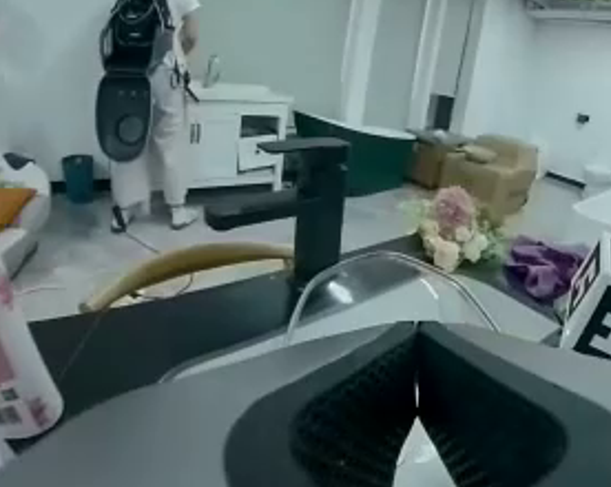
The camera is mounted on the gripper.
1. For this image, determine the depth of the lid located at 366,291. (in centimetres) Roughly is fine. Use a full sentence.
The camera is separated from the lid located at 366,291 by 43cm.
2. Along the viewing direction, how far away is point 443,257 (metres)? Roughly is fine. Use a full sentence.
Seen from the camera, point 443,257 lies at a depth of 0.46m.
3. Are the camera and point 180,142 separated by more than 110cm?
yes
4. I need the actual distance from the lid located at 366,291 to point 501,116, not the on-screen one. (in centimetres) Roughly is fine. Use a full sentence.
A string stretched from the lid located at 366,291 to point 501,116 would measure 503cm.
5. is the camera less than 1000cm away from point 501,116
yes
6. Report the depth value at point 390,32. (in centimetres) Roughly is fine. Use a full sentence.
Point 390,32 appears at a camera distance of 292cm.
